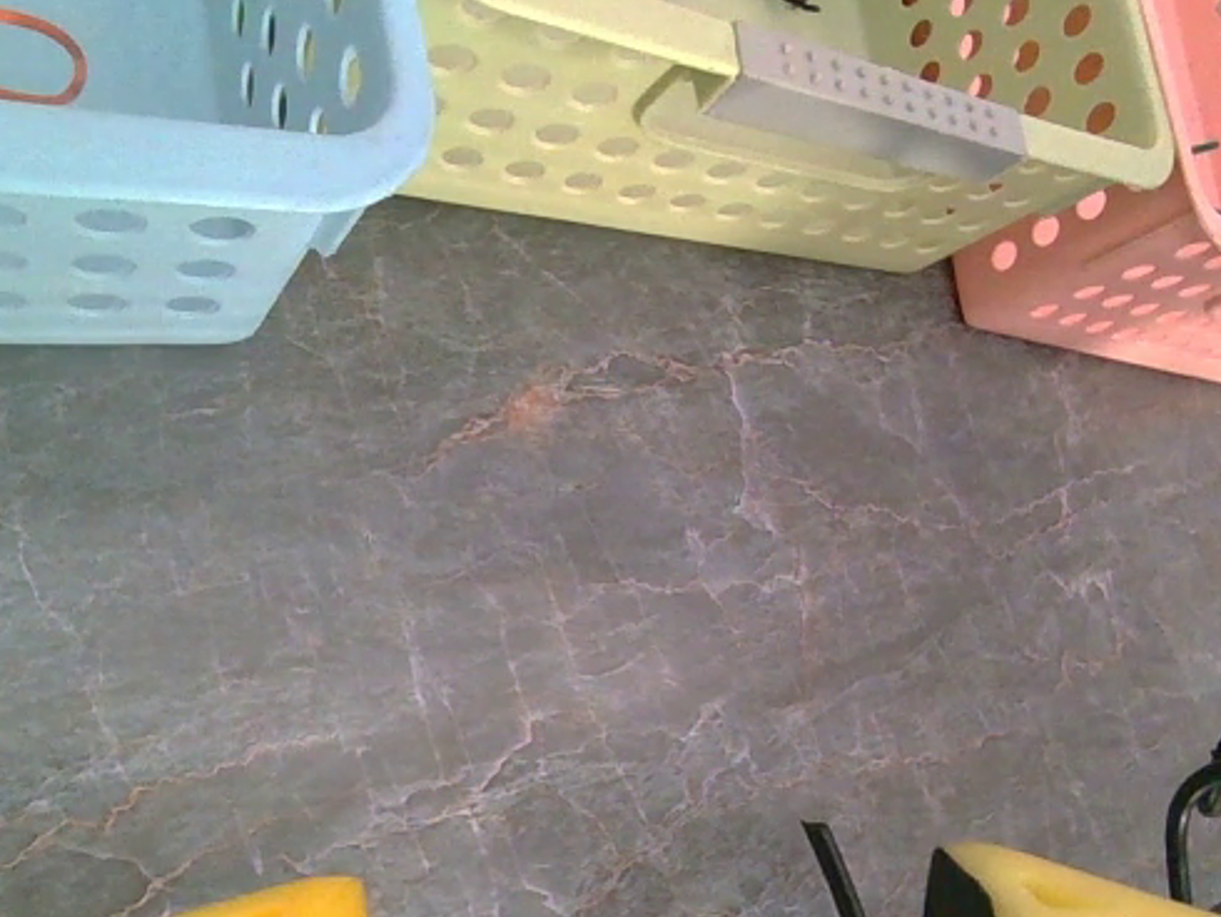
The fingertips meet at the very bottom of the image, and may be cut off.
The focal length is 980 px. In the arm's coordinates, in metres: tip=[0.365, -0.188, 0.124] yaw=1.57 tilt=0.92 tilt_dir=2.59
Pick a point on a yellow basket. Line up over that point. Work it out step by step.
Yellow basket: pixel (581, 83)
Where the gripper would land: (322, 867)
Offset right in the image: about 0.020 m
Offset up in the image: about 0.140 m
Image right, in the arm's axes = (cos(yaw), sin(yaw)) = (cos(1.57), sin(1.57)) = (0.001, 1.000)
Image up, in the arm's axes = (-sin(yaw), cos(yaw)) = (-1.000, 0.001)
Move = offset right * image right + offset up * image up = 0.020 * (0.001, 1.000) + 0.140 * (-1.000, 0.001) = (-0.140, 0.020) m
Goal = tip + move = (0.365, -0.188) + (-0.140, 0.020) = (0.225, -0.168) m
Length of the move = sqrt((-0.140)^2 + 0.020^2) = 0.141 m
Lined up to begin with (within 0.02 m)? 0.141 >= 0.02, so no
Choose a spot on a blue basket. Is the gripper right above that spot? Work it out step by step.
Blue basket: pixel (255, 108)
Where the gripper would land: (322, 867)
Offset right in the image: about -0.032 m
Offset up in the image: about 0.135 m
Image right, in the arm's axes = (cos(yaw), sin(yaw)) = (cos(1.57), sin(1.57)) = (0.001, 1.000)
Image up, in the arm's axes = (-sin(yaw), cos(yaw)) = (-1.000, 0.001)
Move = offset right * image right + offset up * image up = -0.032 * (0.001, 1.000) + 0.135 * (-1.000, 0.001) = (-0.135, -0.032) m
Goal = tip + move = (0.365, -0.188) + (-0.135, -0.032) = (0.230, -0.220) m
Length of the move = sqrt((-0.135)^2 + (-0.032)^2) = 0.139 m
Lined up (within 0.02 m)? 0.139 >= 0.02, so no
